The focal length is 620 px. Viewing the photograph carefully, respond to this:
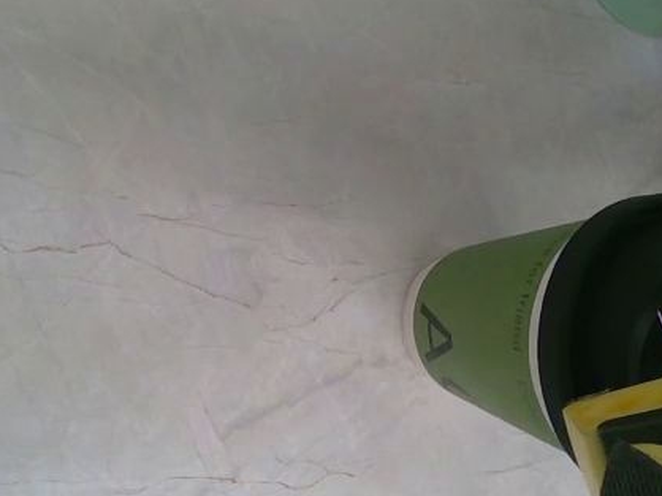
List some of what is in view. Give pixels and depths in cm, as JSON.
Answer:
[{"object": "cup", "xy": [491, 338], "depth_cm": 20.5}]

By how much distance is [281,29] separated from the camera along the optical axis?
0.26 meters

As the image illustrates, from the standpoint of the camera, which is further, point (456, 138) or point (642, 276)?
point (456, 138)

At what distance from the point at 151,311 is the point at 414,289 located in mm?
111

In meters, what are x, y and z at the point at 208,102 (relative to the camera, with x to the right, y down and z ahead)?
(-0.048, -0.057, 0.241)

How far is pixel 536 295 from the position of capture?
187 mm

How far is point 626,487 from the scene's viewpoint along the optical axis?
91 millimetres

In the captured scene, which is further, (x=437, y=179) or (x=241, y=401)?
(x=437, y=179)

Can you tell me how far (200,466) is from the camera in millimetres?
234

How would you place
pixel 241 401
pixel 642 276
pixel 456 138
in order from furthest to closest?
pixel 456 138 → pixel 241 401 → pixel 642 276

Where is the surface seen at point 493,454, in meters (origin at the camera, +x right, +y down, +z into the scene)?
(0.074, 0.094, 0.289)

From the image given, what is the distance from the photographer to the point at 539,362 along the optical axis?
0.18m

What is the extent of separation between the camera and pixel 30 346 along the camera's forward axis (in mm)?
212

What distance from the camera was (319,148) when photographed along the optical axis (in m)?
0.26

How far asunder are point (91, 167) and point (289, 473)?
0.465 ft

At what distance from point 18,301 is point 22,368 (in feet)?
0.08

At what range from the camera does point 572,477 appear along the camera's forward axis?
0.31 m

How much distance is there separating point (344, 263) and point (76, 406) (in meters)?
0.12
